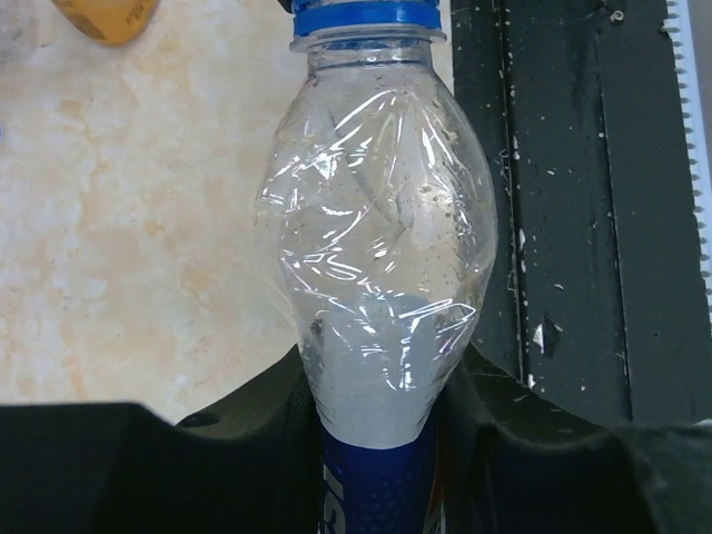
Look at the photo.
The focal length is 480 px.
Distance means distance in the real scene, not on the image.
The distance from the spot at [432, 28] to the spot at [562, 63] is 0.283 m.
Comparing the spot at [432, 28] with the spot at [625, 142], the nearer to the camera is the spot at [432, 28].
From where the picture was taken, the spot at [562, 63] is about 0.328 m away.
The photo places the spot at [535, 444] at a depth of 0.054 m.
